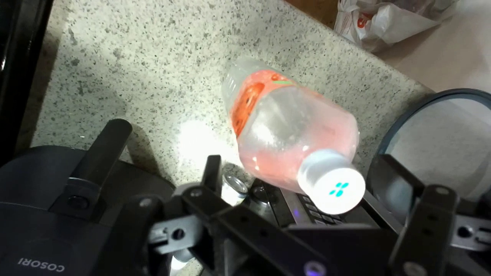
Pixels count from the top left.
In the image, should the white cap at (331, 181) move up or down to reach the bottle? Up
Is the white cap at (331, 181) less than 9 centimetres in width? Yes
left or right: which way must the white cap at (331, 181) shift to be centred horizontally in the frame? Left
